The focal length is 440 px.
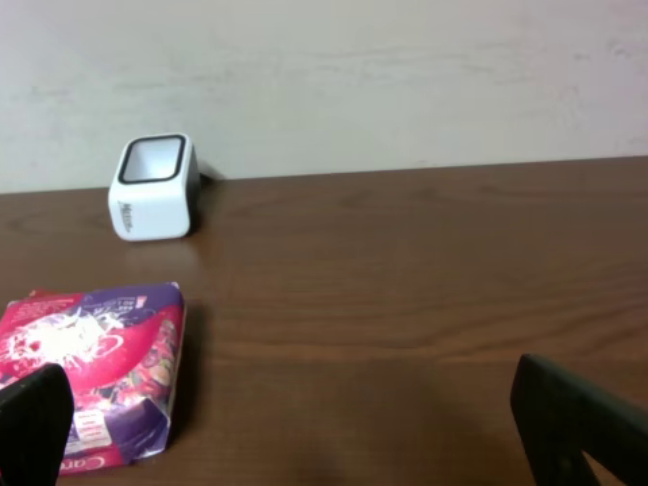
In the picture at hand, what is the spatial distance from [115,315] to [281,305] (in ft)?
0.457

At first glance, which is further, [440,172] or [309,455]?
[440,172]

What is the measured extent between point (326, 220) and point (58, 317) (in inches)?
11.53

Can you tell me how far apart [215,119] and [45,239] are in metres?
0.259

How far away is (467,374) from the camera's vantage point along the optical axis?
30.4cm

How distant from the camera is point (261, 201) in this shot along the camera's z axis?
0.548m

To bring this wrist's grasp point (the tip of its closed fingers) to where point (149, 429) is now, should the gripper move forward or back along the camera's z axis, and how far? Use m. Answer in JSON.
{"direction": "forward", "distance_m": 0.145}

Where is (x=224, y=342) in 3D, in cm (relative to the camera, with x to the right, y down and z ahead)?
(-7.9, 7.8, 34.0)

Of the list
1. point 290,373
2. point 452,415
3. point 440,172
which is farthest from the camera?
point 440,172

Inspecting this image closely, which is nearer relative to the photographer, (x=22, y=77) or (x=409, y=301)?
(x=409, y=301)

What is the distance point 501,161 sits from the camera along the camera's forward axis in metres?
0.595

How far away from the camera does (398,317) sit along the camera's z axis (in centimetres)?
35.6

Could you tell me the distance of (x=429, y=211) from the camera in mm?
501

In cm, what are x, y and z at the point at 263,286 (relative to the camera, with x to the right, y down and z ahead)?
(-5.5, 4.0, 39.7)

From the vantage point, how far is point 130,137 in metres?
0.577

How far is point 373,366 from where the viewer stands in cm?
31.3

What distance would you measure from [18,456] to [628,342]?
1.201 feet

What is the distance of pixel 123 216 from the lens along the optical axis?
1.495ft

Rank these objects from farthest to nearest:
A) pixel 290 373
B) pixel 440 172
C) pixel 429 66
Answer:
pixel 440 172, pixel 429 66, pixel 290 373

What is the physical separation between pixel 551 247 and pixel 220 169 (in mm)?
410

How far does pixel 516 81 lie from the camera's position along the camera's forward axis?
1.777ft

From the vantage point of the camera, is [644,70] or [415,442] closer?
[415,442]

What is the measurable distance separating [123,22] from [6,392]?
1.811 ft

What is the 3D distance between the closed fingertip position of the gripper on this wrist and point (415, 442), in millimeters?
198

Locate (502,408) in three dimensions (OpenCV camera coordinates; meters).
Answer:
(0.110, 0.102, 0.281)

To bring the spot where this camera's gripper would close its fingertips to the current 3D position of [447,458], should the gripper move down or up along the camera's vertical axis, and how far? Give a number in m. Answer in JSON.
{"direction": "down", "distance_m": 0.087}

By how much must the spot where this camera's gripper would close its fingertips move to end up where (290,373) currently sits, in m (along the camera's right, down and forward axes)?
(-0.015, 0.058, 0.216)
